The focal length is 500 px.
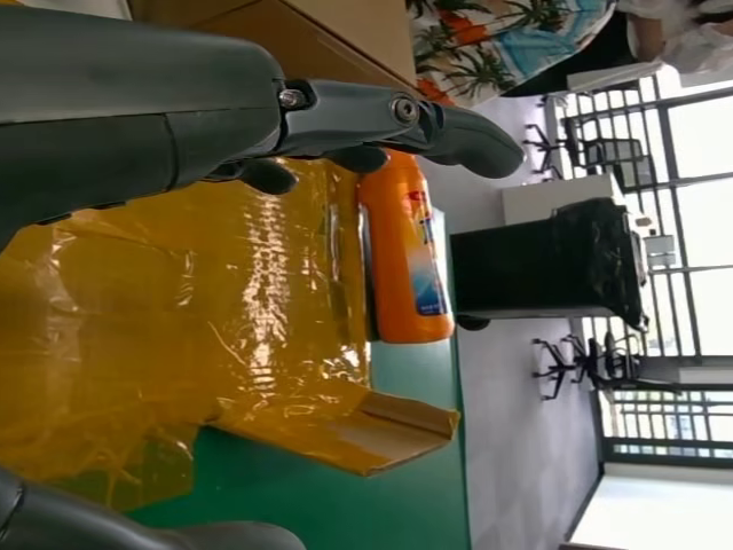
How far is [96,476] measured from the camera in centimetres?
22.3

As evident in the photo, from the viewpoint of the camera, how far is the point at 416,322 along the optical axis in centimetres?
49.2

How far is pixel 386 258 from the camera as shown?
1.595 ft

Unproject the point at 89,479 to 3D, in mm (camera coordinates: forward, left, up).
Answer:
(220, 124, -92)

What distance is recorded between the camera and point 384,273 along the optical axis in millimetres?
487

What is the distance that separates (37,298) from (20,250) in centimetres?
2.1

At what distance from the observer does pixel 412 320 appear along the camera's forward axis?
49.1cm

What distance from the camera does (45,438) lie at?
205 mm

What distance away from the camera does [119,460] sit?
0.764 ft

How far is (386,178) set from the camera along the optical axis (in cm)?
49.0

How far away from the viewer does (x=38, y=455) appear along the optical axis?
0.664 ft

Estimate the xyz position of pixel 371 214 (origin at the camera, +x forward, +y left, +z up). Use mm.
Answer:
(487, -5, 59)

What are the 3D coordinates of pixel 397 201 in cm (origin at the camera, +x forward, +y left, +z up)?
(49.1, -3.1, 7.3)
